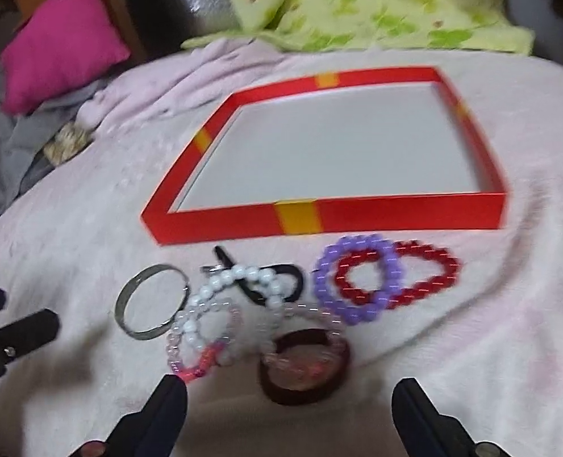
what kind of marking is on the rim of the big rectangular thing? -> it has yellow bands crossing the red rim.
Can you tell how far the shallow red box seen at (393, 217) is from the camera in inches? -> 8.0 inches.
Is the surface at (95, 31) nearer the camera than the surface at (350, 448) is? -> No.
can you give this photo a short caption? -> colorful bracelets beside an open box
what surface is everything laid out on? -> a whitish cloth or blanket
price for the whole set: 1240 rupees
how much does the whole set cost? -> the whole set costs 1240 rupees.
